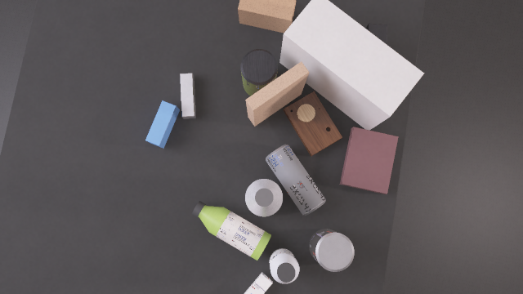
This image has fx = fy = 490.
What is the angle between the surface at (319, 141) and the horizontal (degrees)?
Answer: 0
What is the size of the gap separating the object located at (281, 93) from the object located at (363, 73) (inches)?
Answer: 0.7
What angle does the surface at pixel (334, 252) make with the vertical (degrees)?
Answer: 90
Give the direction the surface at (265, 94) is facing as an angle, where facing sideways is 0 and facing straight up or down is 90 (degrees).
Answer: 89
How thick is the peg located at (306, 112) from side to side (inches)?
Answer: 1.4
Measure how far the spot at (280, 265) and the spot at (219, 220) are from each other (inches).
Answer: 6.4
